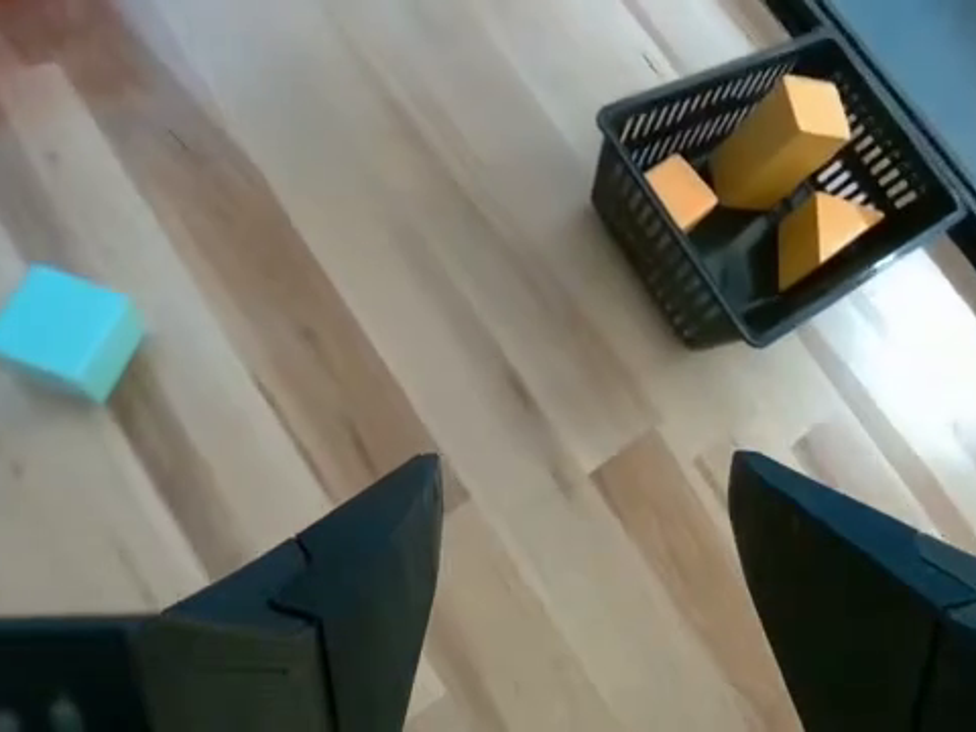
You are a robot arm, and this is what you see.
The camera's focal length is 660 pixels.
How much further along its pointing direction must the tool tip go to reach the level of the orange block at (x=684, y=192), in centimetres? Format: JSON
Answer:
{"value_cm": 19.9}
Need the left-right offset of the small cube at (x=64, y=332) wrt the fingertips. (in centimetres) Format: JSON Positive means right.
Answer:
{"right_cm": -15.3}
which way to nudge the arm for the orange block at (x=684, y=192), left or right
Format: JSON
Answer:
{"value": "right"}
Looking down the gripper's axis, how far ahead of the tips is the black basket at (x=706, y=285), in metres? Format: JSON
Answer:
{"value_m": 0.159}
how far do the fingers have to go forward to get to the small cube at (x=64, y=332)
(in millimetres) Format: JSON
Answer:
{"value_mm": 94}
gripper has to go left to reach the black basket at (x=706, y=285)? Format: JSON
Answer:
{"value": false}
